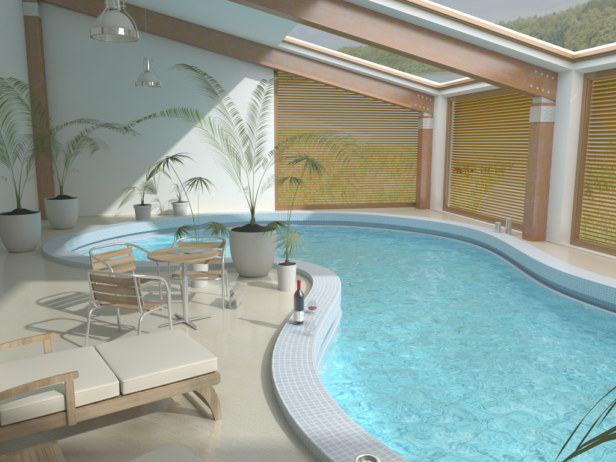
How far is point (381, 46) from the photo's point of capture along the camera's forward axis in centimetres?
889

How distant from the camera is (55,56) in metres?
12.5

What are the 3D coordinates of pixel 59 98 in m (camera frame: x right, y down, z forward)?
(-5.90, -3.13, 12.66)

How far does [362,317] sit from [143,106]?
30.0 feet

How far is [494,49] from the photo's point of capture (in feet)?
29.9

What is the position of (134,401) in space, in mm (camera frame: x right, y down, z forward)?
(-1039, 1021, 3194)

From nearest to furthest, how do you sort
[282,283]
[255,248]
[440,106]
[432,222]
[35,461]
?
[35,461], [282,283], [255,248], [432,222], [440,106]

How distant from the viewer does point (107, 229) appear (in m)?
10.9

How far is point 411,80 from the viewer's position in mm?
13707

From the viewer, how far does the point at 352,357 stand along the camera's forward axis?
17.2 ft

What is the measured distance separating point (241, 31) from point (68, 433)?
35.3 ft

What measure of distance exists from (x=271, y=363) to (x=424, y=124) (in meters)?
11.4

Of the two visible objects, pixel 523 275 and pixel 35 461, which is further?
pixel 523 275

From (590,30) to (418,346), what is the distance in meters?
14.7

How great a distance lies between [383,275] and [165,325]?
13.4 ft

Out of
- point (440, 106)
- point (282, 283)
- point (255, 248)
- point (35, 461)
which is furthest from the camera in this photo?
point (440, 106)

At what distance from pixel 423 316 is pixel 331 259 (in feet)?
10.9

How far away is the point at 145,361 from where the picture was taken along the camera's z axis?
3387 millimetres

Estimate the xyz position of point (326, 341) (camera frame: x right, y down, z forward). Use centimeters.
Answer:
(20, 117, 561)

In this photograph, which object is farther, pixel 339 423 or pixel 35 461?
pixel 339 423

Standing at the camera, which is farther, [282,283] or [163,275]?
[163,275]

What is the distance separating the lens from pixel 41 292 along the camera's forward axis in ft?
21.4

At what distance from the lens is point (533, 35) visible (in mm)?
17468
